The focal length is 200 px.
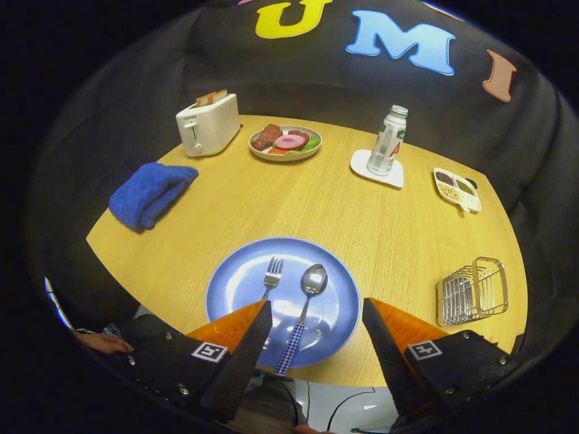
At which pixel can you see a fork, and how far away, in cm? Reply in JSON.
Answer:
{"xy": [272, 275], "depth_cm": 26.1}

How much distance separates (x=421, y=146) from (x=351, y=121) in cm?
28.3

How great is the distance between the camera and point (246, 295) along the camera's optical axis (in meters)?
0.243

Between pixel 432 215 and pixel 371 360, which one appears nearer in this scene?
pixel 371 360

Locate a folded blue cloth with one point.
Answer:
(151, 193)

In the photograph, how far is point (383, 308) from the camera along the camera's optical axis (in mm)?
114

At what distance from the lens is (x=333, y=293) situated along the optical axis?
0.242m

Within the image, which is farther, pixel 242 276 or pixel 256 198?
pixel 256 198

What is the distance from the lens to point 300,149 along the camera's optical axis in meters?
0.492

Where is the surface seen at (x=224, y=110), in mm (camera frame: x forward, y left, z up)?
(451, 194, 337)

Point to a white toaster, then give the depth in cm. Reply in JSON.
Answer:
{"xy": [207, 125], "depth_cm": 42.4}

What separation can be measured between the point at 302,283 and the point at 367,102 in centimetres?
66.1

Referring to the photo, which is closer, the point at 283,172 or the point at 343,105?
the point at 283,172

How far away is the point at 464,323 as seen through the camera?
0.176 metres

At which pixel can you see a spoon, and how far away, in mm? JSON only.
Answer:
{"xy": [312, 281], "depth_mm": 248}

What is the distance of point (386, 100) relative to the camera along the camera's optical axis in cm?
49.3

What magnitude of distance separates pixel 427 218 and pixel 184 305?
18.98 inches

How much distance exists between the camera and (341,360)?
182mm

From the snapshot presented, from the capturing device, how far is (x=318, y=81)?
0.529 metres

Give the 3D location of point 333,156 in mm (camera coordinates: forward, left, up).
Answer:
(497, -112, 187)

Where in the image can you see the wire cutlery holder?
(472, 293)

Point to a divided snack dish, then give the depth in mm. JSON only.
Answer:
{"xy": [456, 188], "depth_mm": 388}

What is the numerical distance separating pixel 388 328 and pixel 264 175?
41.8 centimetres
